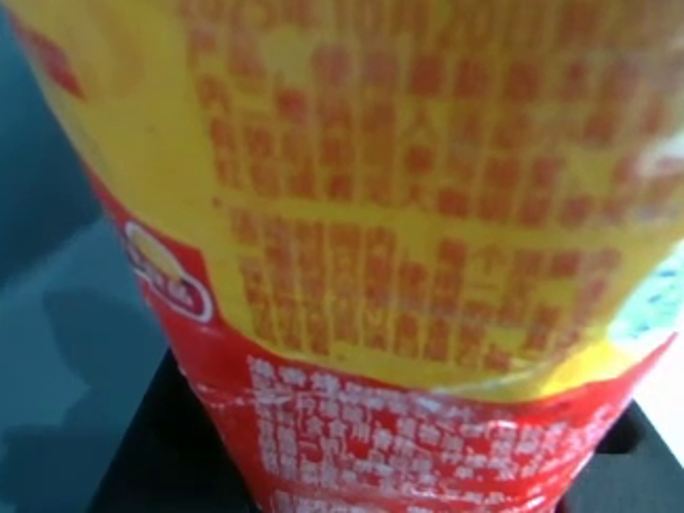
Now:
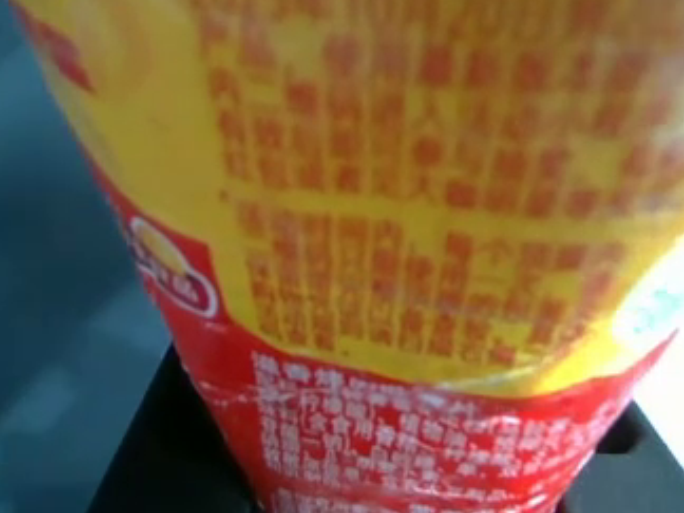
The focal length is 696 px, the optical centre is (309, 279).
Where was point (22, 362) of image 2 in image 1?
[86, 214]
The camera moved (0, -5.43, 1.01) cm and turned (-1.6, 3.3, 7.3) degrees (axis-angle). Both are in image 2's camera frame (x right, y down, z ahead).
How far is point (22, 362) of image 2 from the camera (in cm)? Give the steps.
In image 1: (86, 214)
Lens distortion: small
Corrected for the turn = (86, 214) rotated by (1.6, -3.3, -7.3) degrees = (32, 225)
Disparity in y = 225 - 362 = -137 px
Pixels from centre = 225 - 279 = -54 px
Depth = (focal length · move down - pixels from centre · move ahead) / disparity = (696 · (-5.43) - (-54) · 1.01) / (-137) = (-3779.28 - (-54.54)) / (-137) = -3724.74 / (-137) = 27.2 cm
